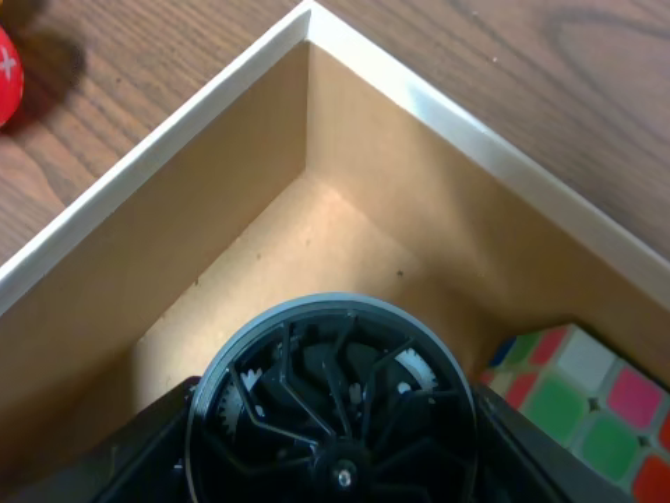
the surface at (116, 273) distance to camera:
14 cm.
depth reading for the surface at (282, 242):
21 cm.
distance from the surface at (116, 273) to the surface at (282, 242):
9 cm.
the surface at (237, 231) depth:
20 cm.
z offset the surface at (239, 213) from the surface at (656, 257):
7 cm.
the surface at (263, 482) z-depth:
7 cm.
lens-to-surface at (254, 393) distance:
8 cm.
